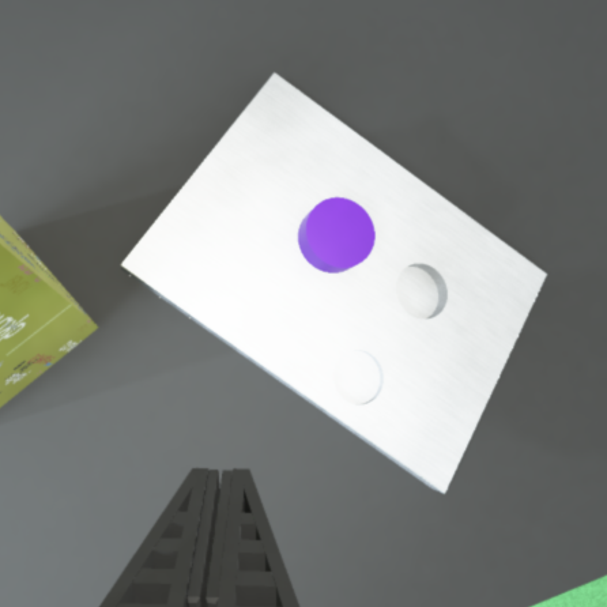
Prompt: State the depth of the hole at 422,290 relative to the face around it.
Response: about 0.9 cm

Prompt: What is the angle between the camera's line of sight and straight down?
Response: about 19°

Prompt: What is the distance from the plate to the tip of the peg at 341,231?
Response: about 1.4 cm

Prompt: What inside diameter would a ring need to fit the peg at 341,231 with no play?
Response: about 3.6 cm

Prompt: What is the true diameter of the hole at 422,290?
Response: about 2.9 cm

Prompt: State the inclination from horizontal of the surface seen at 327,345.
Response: about 0°

